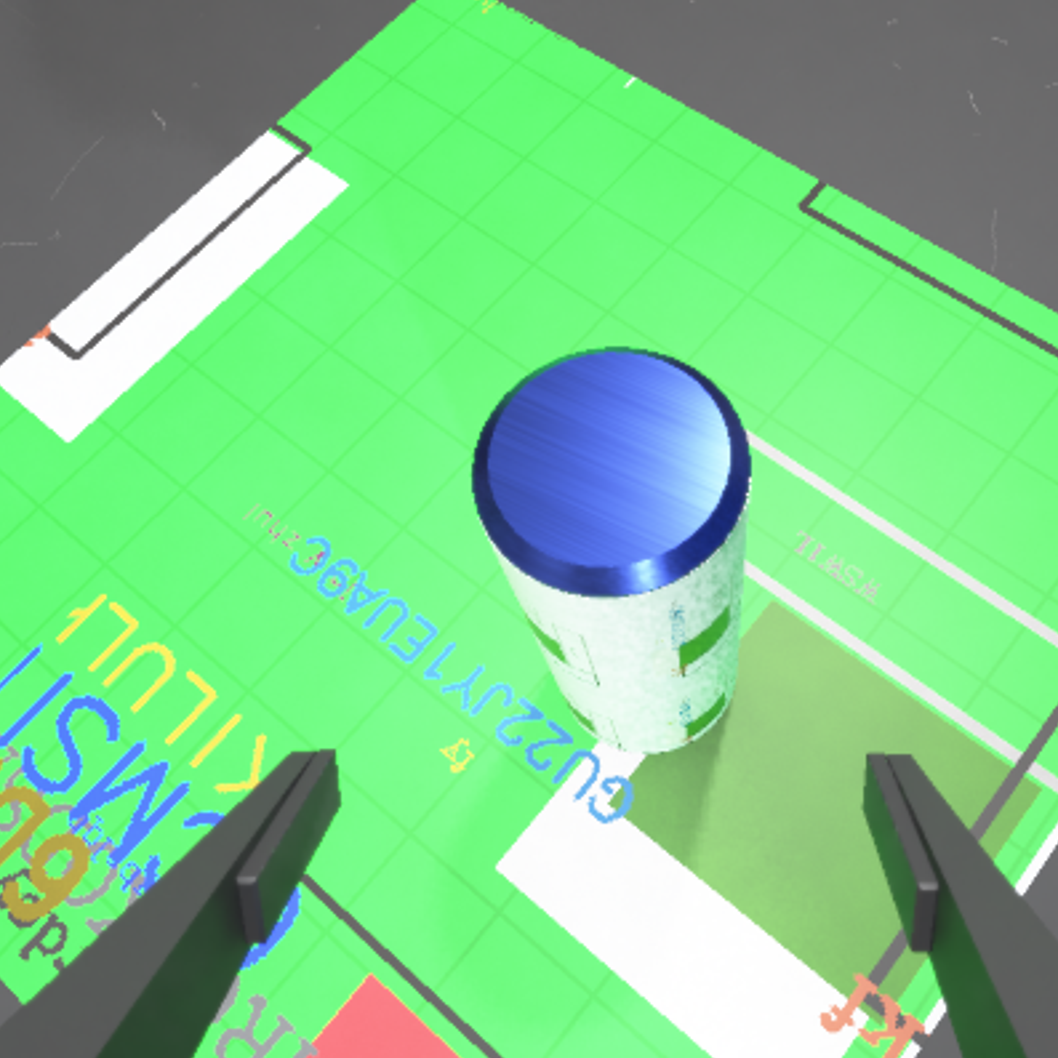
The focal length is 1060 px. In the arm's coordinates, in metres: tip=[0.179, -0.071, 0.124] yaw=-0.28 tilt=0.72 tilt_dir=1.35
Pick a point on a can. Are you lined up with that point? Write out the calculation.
Can: pixel (622, 536)
Going straight down, the gripper lands at: (656, 895)
Offset right in the image ≈ 0.000 m
Offset up in the image ≈ 0.049 m
Image right, in the arm's axes = (cos(yaw), sin(yaw)) = (cos(-0.28), sin(-0.28)) = (0.961, -0.276)
Image up, in the arm's axes = (-sin(yaw), cos(yaw)) = (0.276, 0.961)
Move = offset right × image right + offset up × image up = 0.000 × (0.961, -0.276) + 0.049 × (0.276, 0.961) = (0.014, 0.047) m
Goal = tip + move = (0.179, -0.071) + (0.014, 0.047) = (0.193, -0.024) m
Length of the move = √(0.014² + 0.047²) = 0.049 m
Lined up (within 0.02 m)? 0.049 ≥ 0.02, so no
